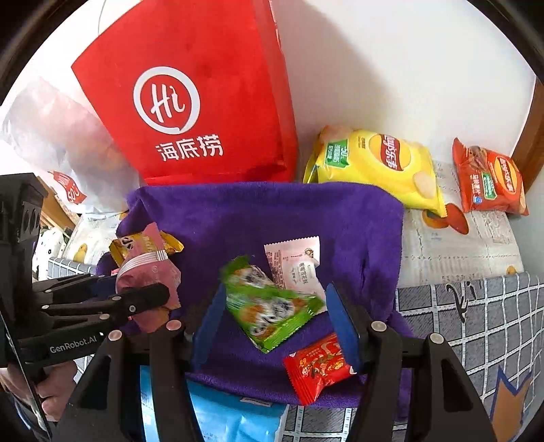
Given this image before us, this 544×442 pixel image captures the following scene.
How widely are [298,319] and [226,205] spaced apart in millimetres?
163

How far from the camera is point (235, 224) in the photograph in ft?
0.803

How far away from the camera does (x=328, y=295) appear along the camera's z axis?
4.36 inches

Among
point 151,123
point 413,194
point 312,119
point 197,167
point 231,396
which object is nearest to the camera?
point 231,396

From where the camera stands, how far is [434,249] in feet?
0.630

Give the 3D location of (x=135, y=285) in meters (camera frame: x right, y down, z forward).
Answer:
(-0.113, 0.043, 0.135)

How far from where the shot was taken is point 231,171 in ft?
0.756

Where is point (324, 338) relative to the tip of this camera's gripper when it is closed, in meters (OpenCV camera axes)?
(0.038, 0.051, 0.025)

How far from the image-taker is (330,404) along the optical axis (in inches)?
4.23

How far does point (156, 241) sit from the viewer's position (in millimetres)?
163

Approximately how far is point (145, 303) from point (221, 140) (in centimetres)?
16.7

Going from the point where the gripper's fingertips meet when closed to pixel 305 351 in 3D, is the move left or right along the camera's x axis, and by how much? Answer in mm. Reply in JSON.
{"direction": "right", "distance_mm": 22}

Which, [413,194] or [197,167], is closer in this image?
[413,194]

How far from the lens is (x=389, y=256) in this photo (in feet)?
0.535

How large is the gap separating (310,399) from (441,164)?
1.250ft

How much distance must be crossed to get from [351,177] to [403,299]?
14.1 centimetres

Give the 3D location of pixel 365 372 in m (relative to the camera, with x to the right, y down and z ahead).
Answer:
(0.034, 0.054, 0.062)

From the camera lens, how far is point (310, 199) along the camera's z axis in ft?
0.741

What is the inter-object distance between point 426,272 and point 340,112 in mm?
234

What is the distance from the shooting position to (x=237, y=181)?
0.241 m

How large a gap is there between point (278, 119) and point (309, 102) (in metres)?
0.118

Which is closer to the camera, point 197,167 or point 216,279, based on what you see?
point 216,279

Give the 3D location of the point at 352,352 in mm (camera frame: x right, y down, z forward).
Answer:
(31, 49, 71)

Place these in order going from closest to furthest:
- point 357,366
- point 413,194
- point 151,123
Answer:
1. point 357,366
2. point 151,123
3. point 413,194

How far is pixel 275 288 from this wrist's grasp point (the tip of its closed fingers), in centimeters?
4.3

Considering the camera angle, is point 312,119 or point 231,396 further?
point 312,119

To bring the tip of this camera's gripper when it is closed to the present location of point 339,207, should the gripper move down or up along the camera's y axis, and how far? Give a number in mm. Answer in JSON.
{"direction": "up", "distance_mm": 63}
